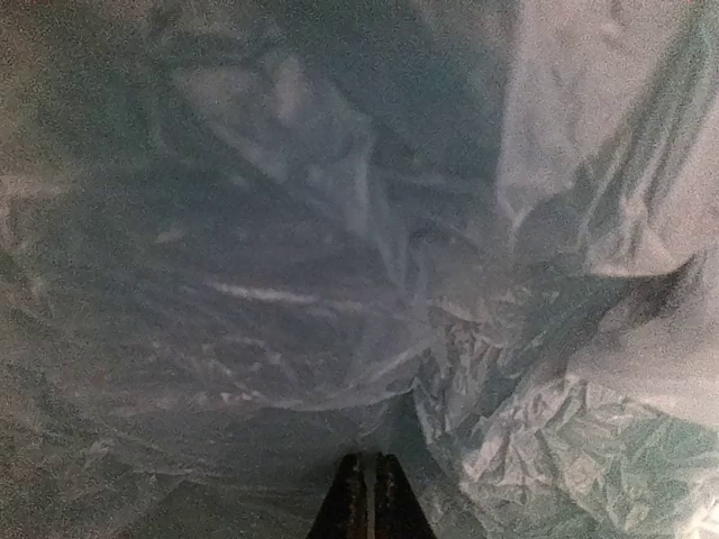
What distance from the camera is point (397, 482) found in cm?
7.5

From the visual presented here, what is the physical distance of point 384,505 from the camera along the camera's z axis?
0.232ft

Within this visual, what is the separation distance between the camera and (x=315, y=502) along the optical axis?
0.096 metres

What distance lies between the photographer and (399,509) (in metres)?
0.065
